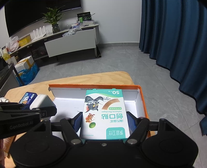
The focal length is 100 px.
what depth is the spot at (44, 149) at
4.1 centimetres
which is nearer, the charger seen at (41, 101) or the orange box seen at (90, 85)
the charger
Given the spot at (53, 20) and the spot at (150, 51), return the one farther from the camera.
the spot at (150, 51)
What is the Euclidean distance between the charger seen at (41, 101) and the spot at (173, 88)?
99.9 centimetres
